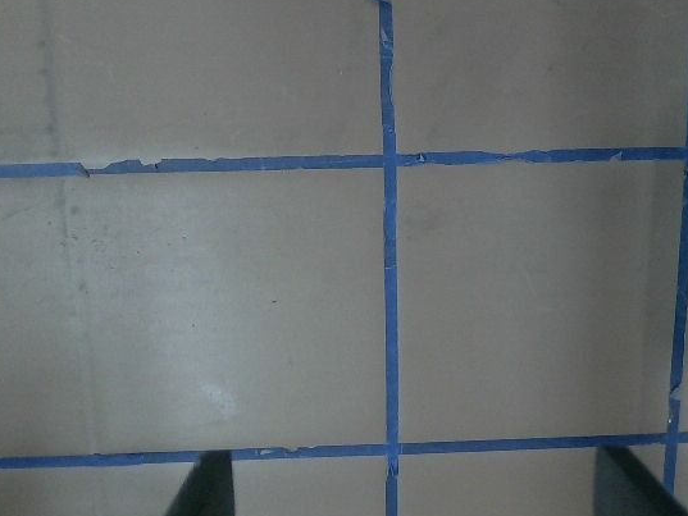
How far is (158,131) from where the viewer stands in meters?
0.456

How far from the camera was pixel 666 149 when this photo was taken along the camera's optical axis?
1.489ft

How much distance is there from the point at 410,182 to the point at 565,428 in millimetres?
248

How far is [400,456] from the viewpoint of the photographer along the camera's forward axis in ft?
1.654

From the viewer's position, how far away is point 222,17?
44.0 centimetres

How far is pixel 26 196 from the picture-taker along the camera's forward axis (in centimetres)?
46.6

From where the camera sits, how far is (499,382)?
1.612 ft

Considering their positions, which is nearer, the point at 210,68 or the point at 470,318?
the point at 210,68

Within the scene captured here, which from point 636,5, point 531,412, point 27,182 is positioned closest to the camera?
point 636,5

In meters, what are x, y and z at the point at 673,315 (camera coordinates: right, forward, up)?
(0.272, 0.479, -0.048)

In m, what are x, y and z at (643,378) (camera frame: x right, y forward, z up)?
(0.252, 0.489, -0.101)

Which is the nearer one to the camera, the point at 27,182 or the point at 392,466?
the point at 27,182

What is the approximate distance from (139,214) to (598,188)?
0.362 meters

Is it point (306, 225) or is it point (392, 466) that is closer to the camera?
point (306, 225)

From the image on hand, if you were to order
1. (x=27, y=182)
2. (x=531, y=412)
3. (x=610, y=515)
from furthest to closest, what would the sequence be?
(x=531, y=412) → (x=27, y=182) → (x=610, y=515)

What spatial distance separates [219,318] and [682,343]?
383mm

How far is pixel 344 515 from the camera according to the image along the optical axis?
515mm

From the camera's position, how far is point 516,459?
0.504 metres

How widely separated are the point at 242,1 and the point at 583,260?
13.06 inches

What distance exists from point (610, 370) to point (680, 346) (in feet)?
0.203

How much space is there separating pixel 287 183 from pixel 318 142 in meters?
0.040

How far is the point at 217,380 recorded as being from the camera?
49.3 cm

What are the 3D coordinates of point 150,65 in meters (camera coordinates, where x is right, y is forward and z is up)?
(-0.145, 0.447, 0.144)
